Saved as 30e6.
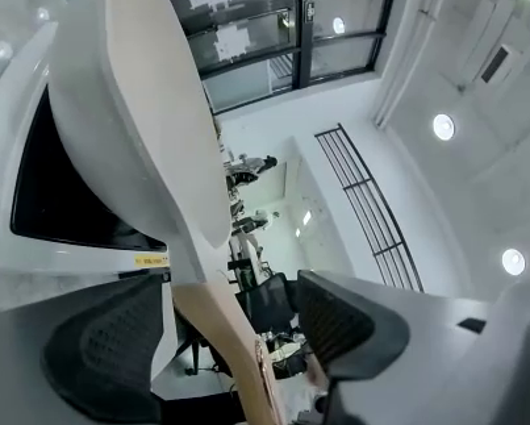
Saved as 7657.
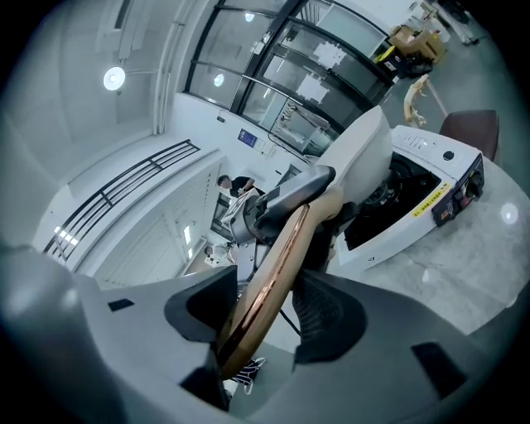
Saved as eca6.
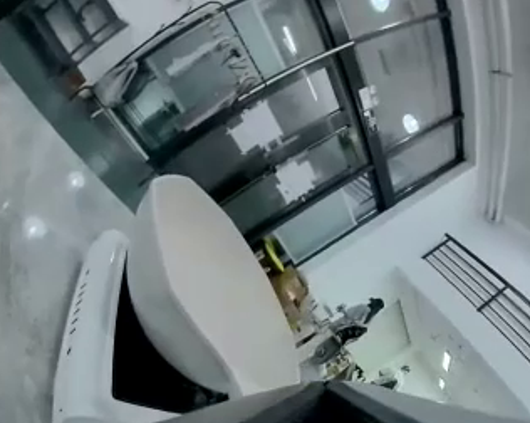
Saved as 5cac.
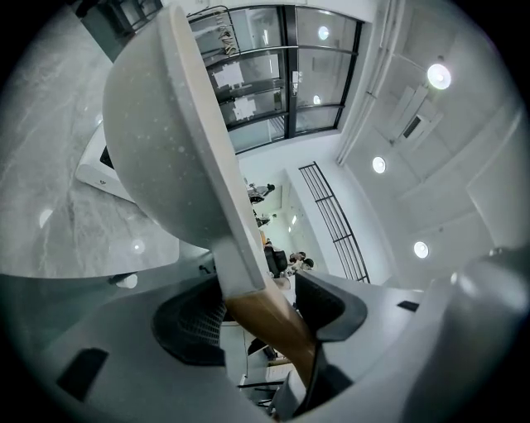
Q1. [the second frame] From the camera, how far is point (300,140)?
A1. 2.42 m from the camera.

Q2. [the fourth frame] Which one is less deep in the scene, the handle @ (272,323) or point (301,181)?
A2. Closer: the handle @ (272,323)

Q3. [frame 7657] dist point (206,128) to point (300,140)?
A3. Around 2.23 m.

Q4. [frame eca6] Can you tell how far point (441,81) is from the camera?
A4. Roughly 2.90 m from the viewpoint.

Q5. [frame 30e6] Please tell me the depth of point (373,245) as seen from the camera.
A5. Depth: 3.62 m.

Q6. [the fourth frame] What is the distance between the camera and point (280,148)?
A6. About 3.35 m.

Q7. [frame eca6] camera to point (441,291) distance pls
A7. I'd estimate 3.19 m.

